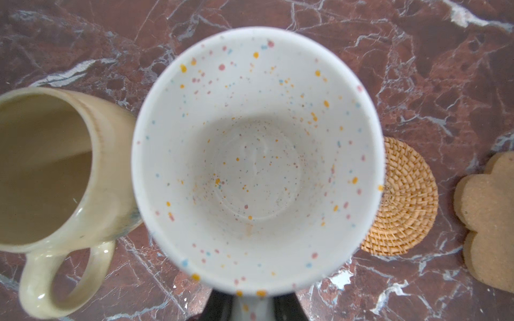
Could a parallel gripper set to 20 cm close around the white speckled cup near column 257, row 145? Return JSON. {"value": true}
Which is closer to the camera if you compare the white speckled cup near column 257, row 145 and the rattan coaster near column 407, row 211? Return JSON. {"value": "white speckled cup"}
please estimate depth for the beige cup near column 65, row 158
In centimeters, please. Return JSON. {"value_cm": 15.4}
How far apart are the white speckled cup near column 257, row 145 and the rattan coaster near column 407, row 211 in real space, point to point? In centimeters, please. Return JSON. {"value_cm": 16.0}
